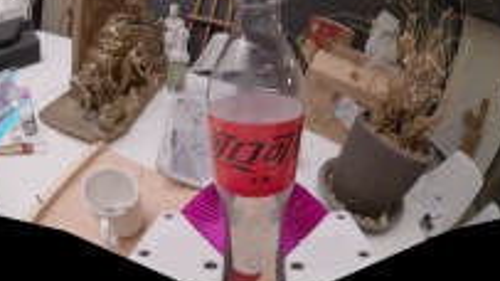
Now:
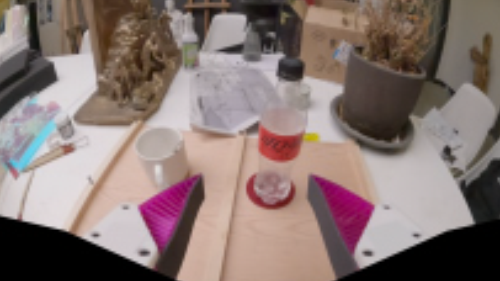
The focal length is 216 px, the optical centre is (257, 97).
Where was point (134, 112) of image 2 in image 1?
[98, 131]
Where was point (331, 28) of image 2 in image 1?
[337, 80]
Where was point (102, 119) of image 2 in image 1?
[65, 128]
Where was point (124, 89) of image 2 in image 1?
[94, 101]
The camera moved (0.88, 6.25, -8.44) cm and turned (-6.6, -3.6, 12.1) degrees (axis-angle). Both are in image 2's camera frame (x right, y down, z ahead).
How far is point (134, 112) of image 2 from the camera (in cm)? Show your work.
Match in image 1: (98, 131)
Lens distortion: too large to triangulate
Estimated depth ~ 49.4 cm
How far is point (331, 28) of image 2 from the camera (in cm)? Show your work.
Match in image 1: (337, 80)
Lens distortion: too large to triangulate
Estimated depth ~ 71.6 cm
